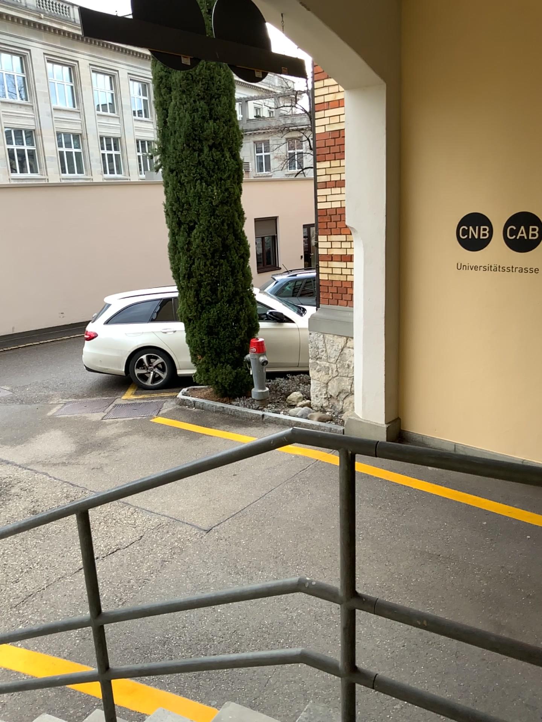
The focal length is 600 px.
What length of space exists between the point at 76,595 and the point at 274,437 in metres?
2.97

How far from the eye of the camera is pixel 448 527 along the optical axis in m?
4.44

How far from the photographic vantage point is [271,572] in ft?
13.1

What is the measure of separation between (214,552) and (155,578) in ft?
1.54

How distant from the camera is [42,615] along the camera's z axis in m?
3.71

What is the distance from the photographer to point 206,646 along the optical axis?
331 cm

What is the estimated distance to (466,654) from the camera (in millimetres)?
3281

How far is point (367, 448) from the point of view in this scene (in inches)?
58.4

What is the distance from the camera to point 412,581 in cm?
384

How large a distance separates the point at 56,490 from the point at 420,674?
118 inches

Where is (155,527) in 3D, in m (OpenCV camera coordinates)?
(-0.90, 1.36, 4.68)

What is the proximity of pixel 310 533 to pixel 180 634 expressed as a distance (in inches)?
53.8

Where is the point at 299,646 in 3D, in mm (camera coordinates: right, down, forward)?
(158, 1570, 3209)

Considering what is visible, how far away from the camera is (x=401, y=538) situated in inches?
170

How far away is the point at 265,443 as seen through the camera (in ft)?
5.51

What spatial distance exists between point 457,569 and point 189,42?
3.82 metres

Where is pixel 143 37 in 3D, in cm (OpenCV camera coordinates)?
(-73, -185, 350)
